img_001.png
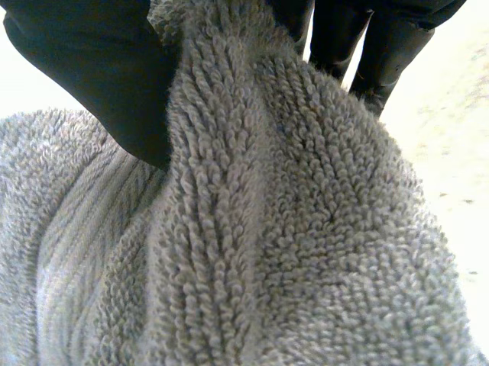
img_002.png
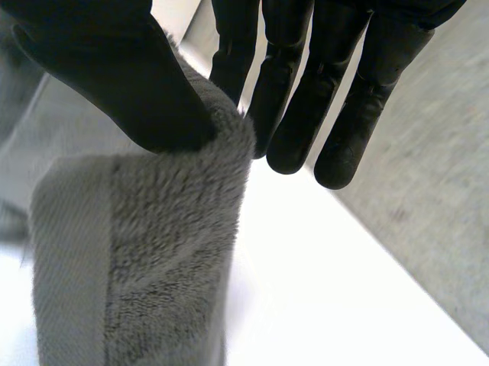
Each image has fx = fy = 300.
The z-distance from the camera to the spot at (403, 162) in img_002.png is 59.2 centimetres.
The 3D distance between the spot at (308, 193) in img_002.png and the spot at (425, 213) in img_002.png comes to 22.6 centimetres.
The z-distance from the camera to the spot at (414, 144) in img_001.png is 56.1 centimetres.
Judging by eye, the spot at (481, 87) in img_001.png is 50.0 centimetres from the camera.
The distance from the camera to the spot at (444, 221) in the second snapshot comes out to 55.7 centimetres.
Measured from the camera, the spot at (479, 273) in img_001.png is 48.9 centimetres away.
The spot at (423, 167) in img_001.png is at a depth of 55.0 centimetres.
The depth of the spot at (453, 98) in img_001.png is 52.4 centimetres.
